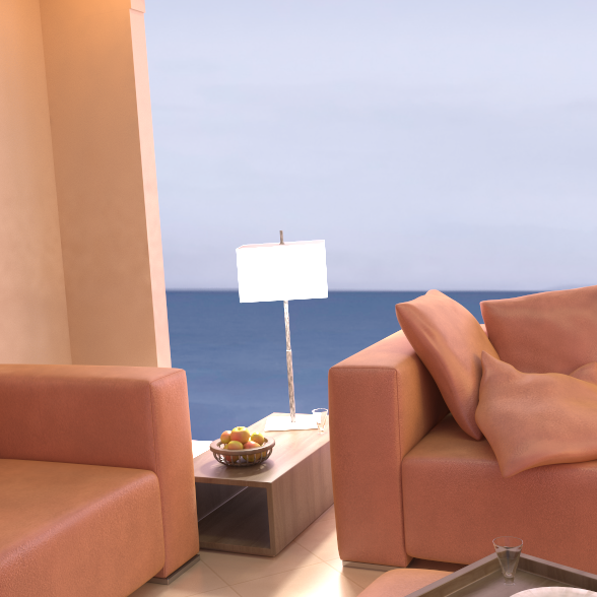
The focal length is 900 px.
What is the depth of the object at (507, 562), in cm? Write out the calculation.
Edge pixels: (498, 537), (511, 582)
Physical size ≈ 9.9 cm
Apparent size = √((511 − 498)² + (582 − 537)²) = 47 px
Depth = focal length × physical size / apparent size = 900 × 9.9 / 47 = 189.6 cm
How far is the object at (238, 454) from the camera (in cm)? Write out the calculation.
Edge pixels: (209, 449), (274, 447)
Physical size ≈ 23.0 cm
Apparent size = √((274 − 209)² + (449 − 447)²) = 65 px
Depth = focal length × physical size / apparent size = 900 × 23.0 / 65 = 318.5 cm
